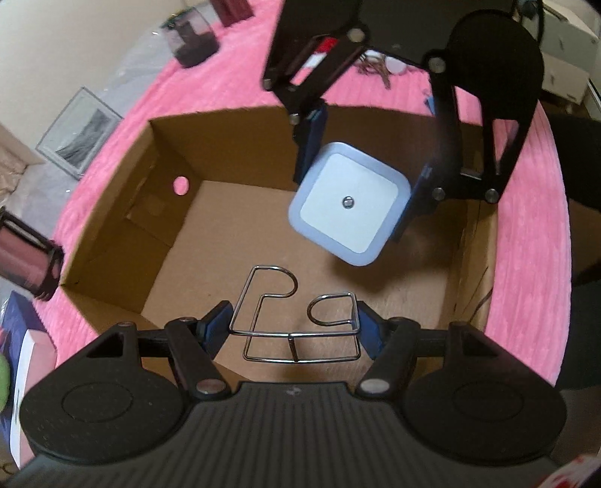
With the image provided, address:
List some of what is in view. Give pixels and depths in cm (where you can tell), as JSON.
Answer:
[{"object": "bent wire rack", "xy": [292, 335]}, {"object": "open cardboard box", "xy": [124, 233], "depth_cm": 27.0}]

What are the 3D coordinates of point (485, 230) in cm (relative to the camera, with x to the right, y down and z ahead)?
(9.9, -0.3, 12.3)

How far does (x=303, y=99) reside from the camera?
0.143 meters

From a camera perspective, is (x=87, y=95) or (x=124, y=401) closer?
(x=124, y=401)

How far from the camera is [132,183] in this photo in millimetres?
264

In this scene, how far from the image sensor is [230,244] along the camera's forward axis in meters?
0.315

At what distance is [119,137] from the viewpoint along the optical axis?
1.753 ft

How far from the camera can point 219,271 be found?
0.304m

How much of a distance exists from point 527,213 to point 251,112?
0.287 metres

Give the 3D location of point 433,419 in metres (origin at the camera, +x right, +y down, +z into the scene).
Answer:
(0.029, 0.039, 0.045)

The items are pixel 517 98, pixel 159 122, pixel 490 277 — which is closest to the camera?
pixel 517 98

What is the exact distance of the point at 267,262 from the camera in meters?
0.291

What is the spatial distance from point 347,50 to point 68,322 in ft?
1.781

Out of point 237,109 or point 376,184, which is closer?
point 376,184

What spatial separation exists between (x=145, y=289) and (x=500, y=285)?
392mm

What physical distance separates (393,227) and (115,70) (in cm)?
147.9

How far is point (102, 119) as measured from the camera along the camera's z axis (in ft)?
1.905

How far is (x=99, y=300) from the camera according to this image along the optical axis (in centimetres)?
25.3
